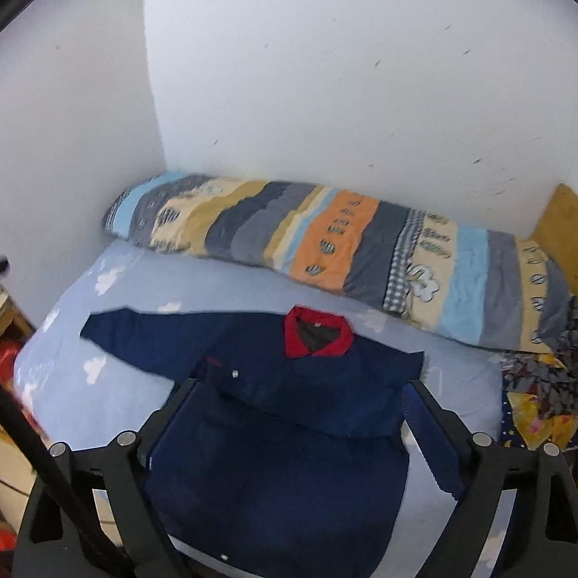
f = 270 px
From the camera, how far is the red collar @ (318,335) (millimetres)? ~703 millimetres
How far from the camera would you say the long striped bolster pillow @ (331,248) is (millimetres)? ~782 millimetres
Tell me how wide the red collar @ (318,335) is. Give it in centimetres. ~17.7 centimetres
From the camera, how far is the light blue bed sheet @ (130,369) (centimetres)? ~61.9 centimetres
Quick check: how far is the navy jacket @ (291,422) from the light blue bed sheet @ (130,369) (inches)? ~17.9 inches
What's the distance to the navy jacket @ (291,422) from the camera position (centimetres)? ~54.9 centimetres
